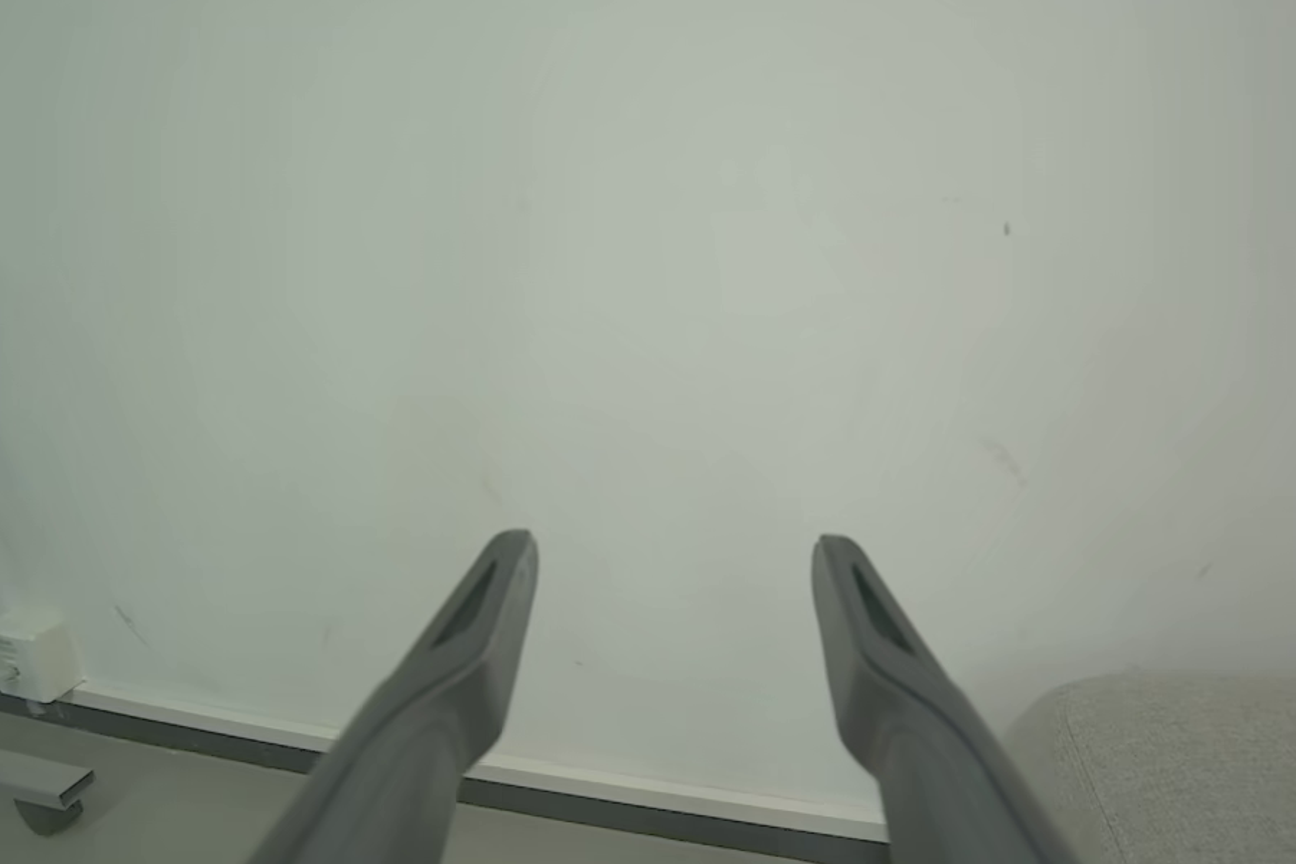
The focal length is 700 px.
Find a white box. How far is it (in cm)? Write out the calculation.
Location: (30, 651)
Edge pixels: (17, 611), (45, 701)
Span in the image = sqrt((45 - 17)^2 + (701 - 611)^2) = 94 px
Actual span ≈ 11.2 cm
Distance from the camera = focal length * actual span / span in the image = 700 * 11.2 / 94 = 83.4 cm
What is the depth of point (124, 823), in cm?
72.9
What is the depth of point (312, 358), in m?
0.617
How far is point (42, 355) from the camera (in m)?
0.678
